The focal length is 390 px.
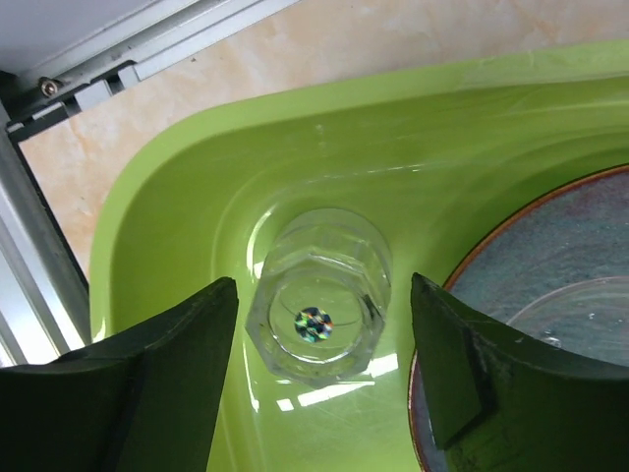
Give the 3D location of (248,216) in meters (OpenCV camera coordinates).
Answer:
(-0.036, -0.010, 0.194)

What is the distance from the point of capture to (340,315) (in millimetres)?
132

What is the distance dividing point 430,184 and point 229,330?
0.12 metres

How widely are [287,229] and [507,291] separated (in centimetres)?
10.4

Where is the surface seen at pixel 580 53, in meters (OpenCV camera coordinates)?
(0.069, -0.048, 0.100)

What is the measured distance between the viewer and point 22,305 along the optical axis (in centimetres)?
22.4

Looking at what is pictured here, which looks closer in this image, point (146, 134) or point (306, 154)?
point (306, 154)

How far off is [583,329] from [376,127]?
0.13 meters

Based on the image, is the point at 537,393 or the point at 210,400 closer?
the point at 537,393

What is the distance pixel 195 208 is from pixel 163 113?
7.0 centimetres

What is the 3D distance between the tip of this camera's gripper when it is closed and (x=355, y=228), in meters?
0.04

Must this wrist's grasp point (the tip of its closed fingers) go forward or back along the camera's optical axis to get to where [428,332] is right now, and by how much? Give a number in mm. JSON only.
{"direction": "back", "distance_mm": 29}

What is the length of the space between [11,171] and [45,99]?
0.192 ft

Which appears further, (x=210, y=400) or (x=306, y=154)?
(x=306, y=154)

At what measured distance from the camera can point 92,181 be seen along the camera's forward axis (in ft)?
0.68

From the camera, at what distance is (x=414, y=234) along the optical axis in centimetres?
19.1

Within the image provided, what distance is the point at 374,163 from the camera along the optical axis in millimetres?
178

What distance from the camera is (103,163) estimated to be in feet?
0.67

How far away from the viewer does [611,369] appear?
0.06 metres

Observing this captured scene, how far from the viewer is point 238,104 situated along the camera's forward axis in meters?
0.11

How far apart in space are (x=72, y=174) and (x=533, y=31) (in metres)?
0.24

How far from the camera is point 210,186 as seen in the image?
15.5cm

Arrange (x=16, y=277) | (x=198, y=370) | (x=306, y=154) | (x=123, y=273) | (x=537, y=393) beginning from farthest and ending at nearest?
(x=16, y=277) > (x=306, y=154) > (x=123, y=273) > (x=198, y=370) > (x=537, y=393)

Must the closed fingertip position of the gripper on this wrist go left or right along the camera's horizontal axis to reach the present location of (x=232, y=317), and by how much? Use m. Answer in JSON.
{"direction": "left", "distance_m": 0.033}

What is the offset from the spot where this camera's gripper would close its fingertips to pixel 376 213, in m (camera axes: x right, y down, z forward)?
(0.027, -0.030, 0.041)

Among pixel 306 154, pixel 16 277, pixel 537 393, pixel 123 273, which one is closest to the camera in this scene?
pixel 537 393

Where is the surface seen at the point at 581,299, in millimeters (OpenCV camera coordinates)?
(112, 27, 162)
